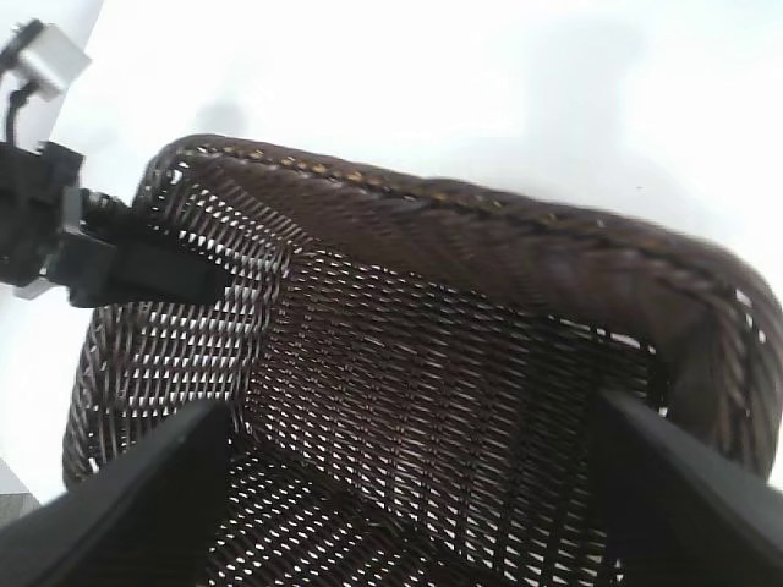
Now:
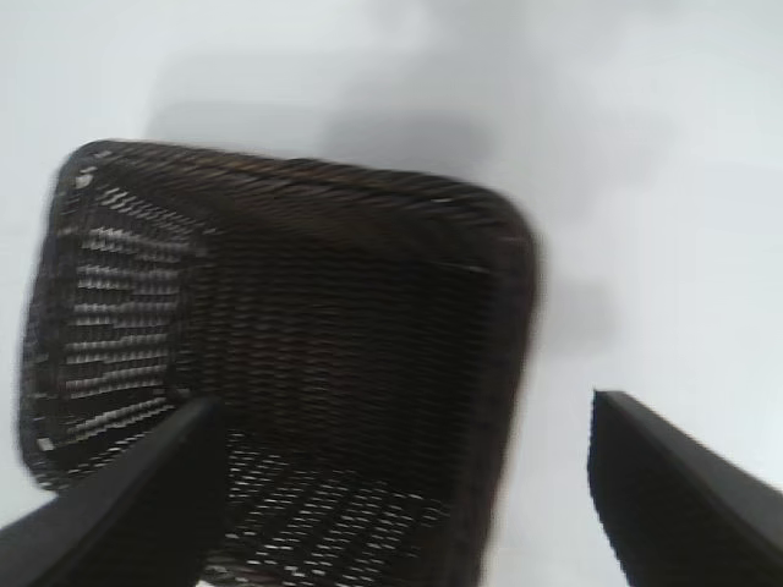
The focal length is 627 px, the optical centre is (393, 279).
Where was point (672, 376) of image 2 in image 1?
out of view
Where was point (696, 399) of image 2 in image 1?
out of view
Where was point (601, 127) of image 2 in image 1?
out of view
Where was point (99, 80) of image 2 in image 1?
[274, 109]
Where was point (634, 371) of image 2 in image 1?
out of view
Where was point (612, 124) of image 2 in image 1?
out of view
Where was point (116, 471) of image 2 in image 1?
on the gripper
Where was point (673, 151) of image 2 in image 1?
out of view
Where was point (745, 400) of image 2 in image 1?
out of view
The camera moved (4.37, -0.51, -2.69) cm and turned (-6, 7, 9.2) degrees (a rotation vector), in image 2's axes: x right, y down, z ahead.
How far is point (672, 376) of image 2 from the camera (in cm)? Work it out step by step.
Same point in image 1: out of view, so can't triangulate
Depth by eye ≈ 27.0 cm
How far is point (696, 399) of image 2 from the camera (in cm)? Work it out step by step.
Same point in image 1: out of view, so can't triangulate
Depth by eye ≈ 26.6 cm
